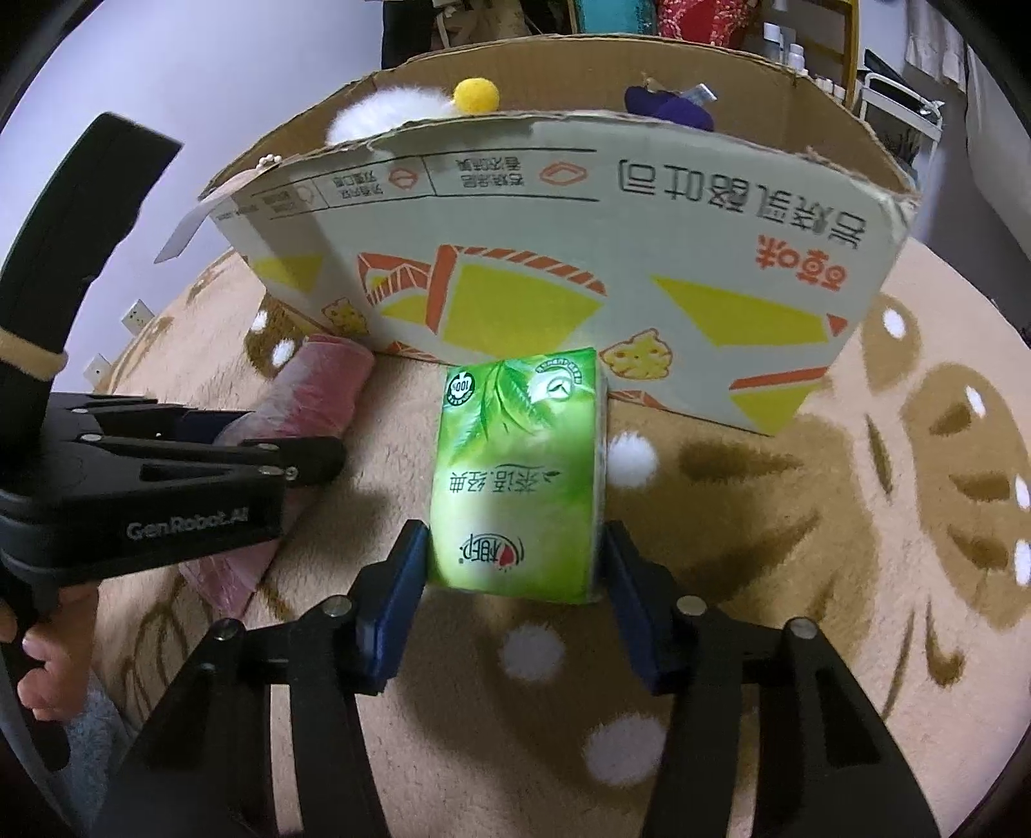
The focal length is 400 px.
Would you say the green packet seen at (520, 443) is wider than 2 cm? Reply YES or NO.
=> YES
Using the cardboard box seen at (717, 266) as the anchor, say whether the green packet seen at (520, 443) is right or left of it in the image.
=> left
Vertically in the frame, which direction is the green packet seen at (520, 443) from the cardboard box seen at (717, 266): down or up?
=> down
